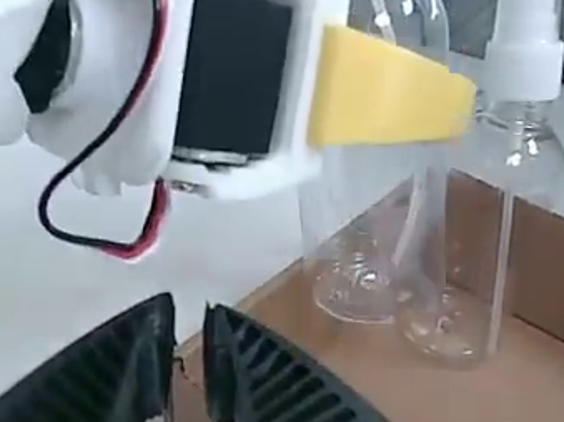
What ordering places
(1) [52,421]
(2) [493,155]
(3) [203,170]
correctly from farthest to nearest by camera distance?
(2) [493,155] > (3) [203,170] > (1) [52,421]

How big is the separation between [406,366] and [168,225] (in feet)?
0.419

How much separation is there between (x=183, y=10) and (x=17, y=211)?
0.825ft

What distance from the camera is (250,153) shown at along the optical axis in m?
0.142

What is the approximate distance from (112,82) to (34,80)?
1.4 cm

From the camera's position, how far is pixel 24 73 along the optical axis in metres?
0.127

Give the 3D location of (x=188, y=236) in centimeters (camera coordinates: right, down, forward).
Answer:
(-4.3, 1.2, 34.6)

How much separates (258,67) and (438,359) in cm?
19.5

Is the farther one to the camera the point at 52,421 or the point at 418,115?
the point at 418,115

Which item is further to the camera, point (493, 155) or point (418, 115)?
point (493, 155)

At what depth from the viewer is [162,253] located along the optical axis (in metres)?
0.334

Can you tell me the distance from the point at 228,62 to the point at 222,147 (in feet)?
0.052

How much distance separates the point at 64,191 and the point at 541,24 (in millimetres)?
236

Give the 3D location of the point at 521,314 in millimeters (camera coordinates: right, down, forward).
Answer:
(98, 43, 317)

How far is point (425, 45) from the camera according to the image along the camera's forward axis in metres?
0.194

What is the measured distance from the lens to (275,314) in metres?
0.263

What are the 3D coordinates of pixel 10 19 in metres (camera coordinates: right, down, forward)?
(-0.042, -0.030, 0.112)

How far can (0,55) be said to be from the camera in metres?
0.114

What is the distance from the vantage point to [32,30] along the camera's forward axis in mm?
119

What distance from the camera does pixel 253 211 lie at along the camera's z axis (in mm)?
368

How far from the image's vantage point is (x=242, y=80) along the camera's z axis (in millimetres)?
136

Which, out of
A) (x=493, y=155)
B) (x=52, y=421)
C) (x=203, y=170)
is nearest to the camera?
(x=52, y=421)
